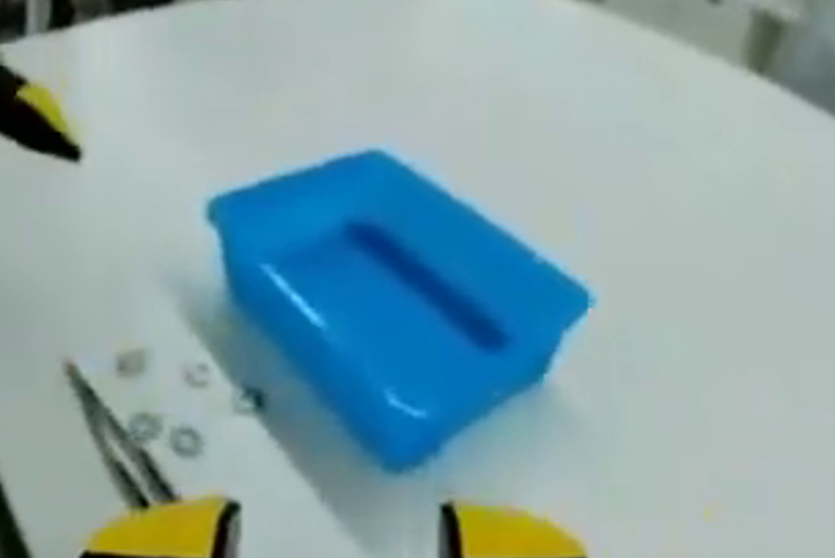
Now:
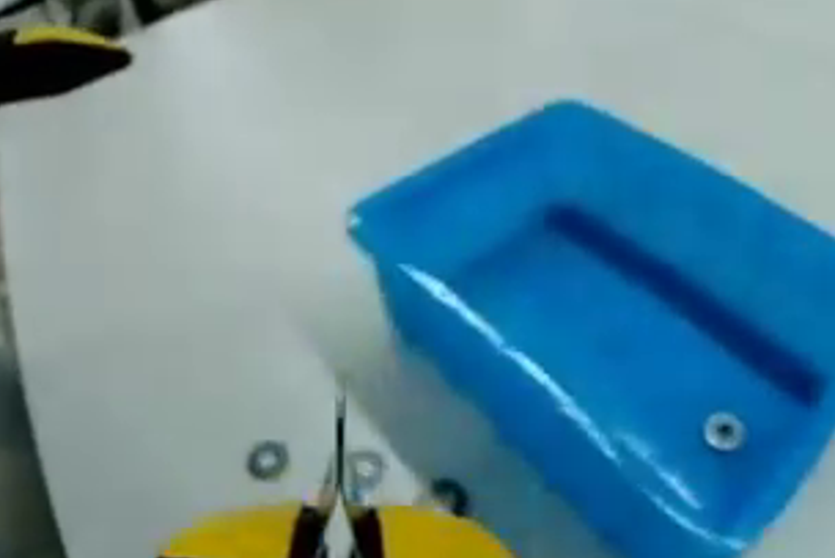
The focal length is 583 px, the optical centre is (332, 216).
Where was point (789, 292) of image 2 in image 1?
[515, 295]
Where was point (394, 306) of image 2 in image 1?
[231, 271]
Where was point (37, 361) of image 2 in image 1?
out of view
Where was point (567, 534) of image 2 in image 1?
[329, 429]
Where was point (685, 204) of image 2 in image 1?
[448, 228]
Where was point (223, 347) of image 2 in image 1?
[104, 286]
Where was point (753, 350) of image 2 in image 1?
[488, 335]
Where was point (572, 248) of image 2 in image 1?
[366, 252]
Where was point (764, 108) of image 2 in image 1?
[559, 176]
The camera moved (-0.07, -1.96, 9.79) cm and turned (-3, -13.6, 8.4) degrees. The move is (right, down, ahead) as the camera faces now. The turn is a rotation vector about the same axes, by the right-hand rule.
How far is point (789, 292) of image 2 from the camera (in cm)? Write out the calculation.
Match in image 1: (515, 295)
Lens distortion: too large to triangulate
Estimated depth: about 15.9 cm
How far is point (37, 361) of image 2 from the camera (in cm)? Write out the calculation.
Match in image 1: out of view, so can't triangulate
Estimated depth: about 25.5 cm
